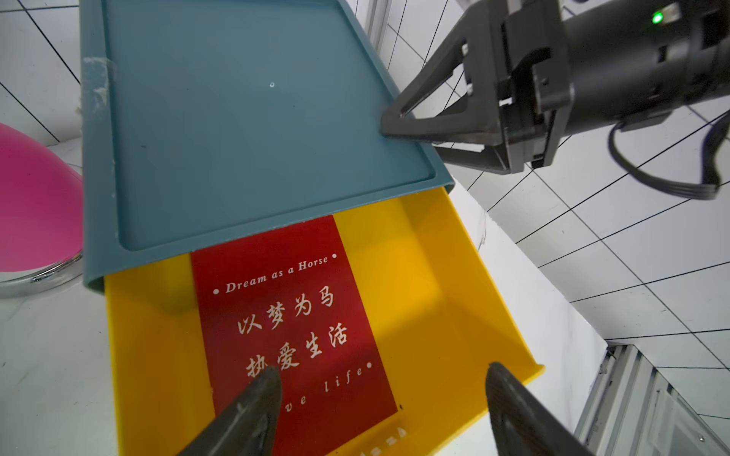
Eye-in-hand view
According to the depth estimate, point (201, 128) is 134 mm from the camera.
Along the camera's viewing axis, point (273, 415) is 87 mm out.
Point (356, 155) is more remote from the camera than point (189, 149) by 31 mm.
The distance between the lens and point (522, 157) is 161 mm.
